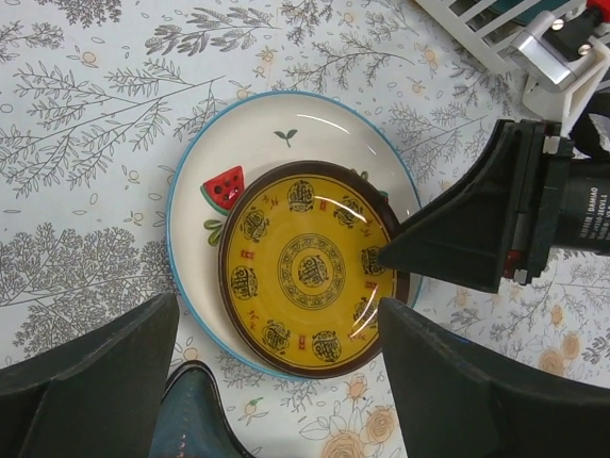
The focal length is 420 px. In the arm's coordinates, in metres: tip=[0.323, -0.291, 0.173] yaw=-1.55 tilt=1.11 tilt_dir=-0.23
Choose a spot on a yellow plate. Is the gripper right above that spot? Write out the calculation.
Yellow plate: pixel (303, 283)
Where the gripper would land: (194, 315)
Gap right in the picture ≈ 0.080 m
Gap up in the picture ≈ 0.024 m
Picture right, in the arm's axes = (cos(yaw), sin(yaw)) = (cos(-1.55), sin(-1.55)) = (0.021, -1.000)
Picture up, in the arm's axes = (-sin(yaw), cos(yaw)) = (1.000, 0.021)
Move = gap right × picture right + gap up × picture up = 0.080 × (0.021, -1.000) + 0.024 × (1.000, 0.021) = (0.026, -0.079) m
Target = tip + move = (0.323, -0.291) + (0.026, -0.079) = (0.349, -0.370) m
Length of the move = √(0.026² + (-0.079)²) = 0.083 m
Lined up (within 0.02 m)? 0.083 ≥ 0.02, so no
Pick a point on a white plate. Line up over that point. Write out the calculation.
White plate: pixel (332, 134)
Where the gripper would land: (194, 315)
Gap right in the picture ≈ 0.102 m
Gap up in the picture ≈ 0.139 m
Picture right, in the arm's axes = (cos(yaw), sin(yaw)) = (cos(-1.55), sin(-1.55)) = (0.021, -1.000)
Picture up, in the arm's axes = (-sin(yaw), cos(yaw)) = (1.000, 0.021)
Move = gap right × picture right + gap up × picture up = 0.102 × (0.021, -1.000) + 0.139 × (1.000, 0.021) = (0.141, -0.099) m
Target = tip + move = (0.323, -0.291) + (0.141, -0.099) = (0.464, -0.390) m
Length of the move = √(0.141² + (-0.099)²) = 0.172 m
Lined up before the move (within 0.02 m)? 0.172 ≥ 0.02, so no
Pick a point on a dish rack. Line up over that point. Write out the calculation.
Dish rack: pixel (485, 33)
Where the gripper would land: (194, 315)
Gap right in the picture ≈ 0.253 m
Gap up in the picture ≈ 0.261 m
Picture right, in the arm's axes = (cos(yaw), sin(yaw)) = (cos(-1.55), sin(-1.55)) = (0.021, -1.000)
Picture up, in the arm's axes = (-sin(yaw), cos(yaw)) = (1.000, 0.021)
Move = gap right × picture right + gap up × picture up = 0.253 × (0.021, -1.000) + 0.261 × (1.000, 0.021) = (0.266, -0.248) m
Target = tip + move = (0.323, -0.291) + (0.266, -0.248) = (0.589, -0.539) m
Length of the move = √(0.266² + (-0.248)²) = 0.364 m
Lined up before the move (within 0.02 m)? 0.364 ≥ 0.02, so no
